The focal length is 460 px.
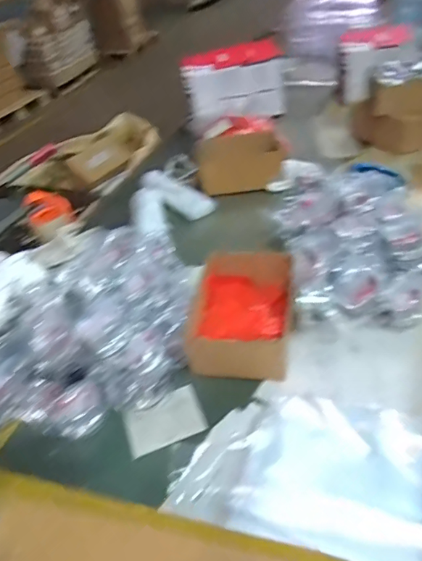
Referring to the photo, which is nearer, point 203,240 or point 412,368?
point 412,368

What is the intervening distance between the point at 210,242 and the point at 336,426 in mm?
547

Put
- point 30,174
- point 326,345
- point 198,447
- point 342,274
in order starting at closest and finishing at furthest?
point 198,447 → point 326,345 → point 342,274 → point 30,174

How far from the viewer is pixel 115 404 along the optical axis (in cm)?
69.4

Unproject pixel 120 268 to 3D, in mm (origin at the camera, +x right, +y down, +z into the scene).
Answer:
(-142, -20, 732)

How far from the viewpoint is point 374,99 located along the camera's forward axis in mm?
1104

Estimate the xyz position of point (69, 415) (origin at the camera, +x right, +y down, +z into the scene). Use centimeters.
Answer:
(-19.8, 19.0, 66.2)

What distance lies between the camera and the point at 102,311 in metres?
0.671

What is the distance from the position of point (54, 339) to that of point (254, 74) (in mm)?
985

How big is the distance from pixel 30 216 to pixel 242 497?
803 mm

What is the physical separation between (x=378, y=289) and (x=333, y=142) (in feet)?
2.312

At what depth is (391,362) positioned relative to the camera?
2.302 ft

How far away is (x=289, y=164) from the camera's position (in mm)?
1076

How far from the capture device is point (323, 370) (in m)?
0.692

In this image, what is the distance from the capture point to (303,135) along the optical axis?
4.468 feet

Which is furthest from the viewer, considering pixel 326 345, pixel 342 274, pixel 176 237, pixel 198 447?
pixel 176 237

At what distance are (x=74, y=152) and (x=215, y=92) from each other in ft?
2.005

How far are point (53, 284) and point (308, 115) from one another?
97.6cm

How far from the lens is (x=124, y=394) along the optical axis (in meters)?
0.694

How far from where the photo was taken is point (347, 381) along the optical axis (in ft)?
2.221

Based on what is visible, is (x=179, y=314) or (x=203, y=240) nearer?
(x=179, y=314)

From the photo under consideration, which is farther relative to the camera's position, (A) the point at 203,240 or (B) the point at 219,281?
(A) the point at 203,240

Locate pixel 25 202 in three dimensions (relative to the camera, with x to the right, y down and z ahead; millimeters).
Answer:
(-435, -184, 1095)
